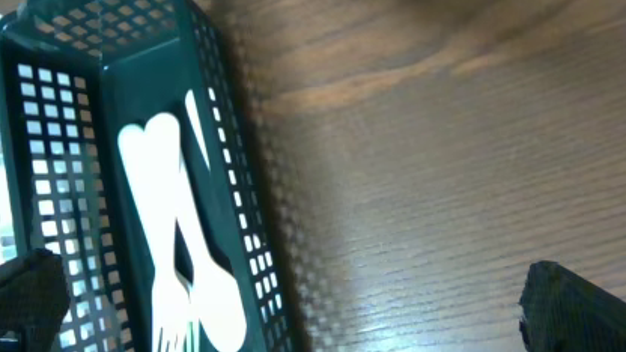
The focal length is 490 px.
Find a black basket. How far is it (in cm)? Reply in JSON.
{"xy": [106, 47], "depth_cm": 33.3}
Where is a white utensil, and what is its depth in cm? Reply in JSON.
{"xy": [149, 155], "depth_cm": 32.4}
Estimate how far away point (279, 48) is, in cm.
32.5
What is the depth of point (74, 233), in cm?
29.2
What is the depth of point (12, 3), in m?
0.396
